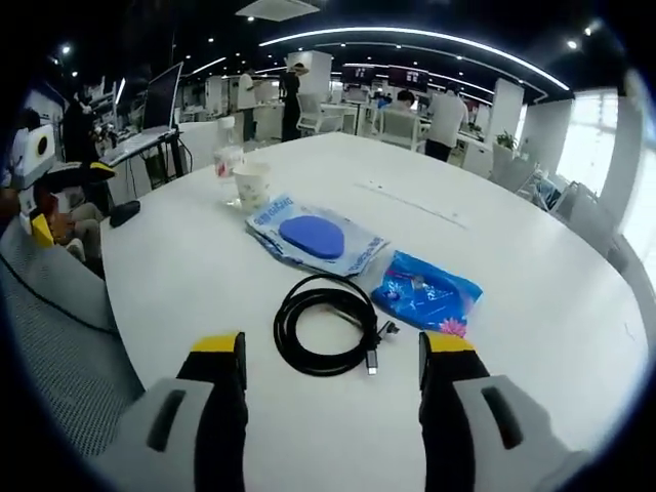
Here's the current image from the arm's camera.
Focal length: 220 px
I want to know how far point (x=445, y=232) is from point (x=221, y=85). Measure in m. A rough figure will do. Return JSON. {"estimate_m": 7.1}
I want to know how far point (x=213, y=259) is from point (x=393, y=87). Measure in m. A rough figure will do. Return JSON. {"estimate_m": 3.4}
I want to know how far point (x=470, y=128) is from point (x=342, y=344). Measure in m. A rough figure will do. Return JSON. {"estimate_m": 6.2}
